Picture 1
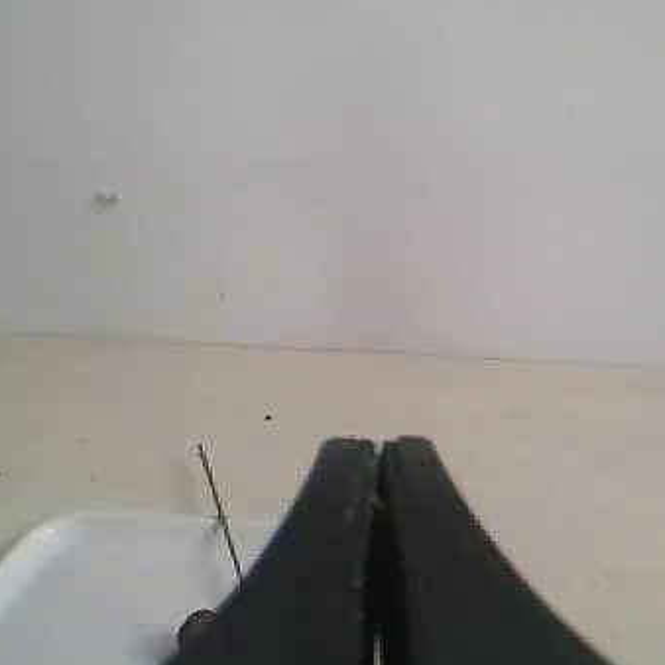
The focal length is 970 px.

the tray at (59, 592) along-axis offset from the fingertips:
11.1 inches
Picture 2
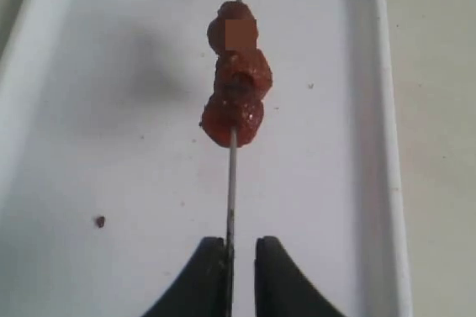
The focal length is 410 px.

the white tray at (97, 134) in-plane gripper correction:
2.6 inches left, then 0.5 inches up
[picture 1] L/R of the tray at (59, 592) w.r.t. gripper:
left
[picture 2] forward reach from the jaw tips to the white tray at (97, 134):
3.5 inches
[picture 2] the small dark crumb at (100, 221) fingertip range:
3.4 inches
